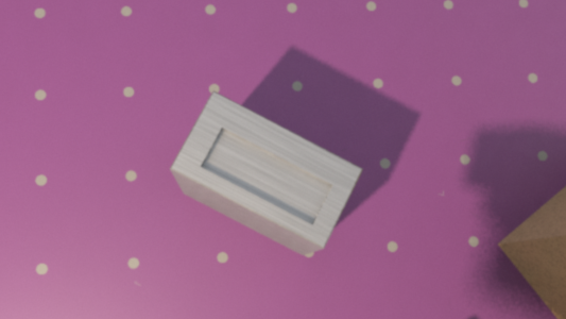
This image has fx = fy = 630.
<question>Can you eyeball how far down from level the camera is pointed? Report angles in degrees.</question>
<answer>Around 78 degrees</answer>
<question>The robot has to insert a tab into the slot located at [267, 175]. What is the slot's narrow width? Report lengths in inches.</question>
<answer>Around 0.6 inches</answer>
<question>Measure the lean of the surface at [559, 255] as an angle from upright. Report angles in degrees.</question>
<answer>Around 0 degrees</answer>
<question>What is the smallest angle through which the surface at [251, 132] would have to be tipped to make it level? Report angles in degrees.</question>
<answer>Around 0 degrees</answer>
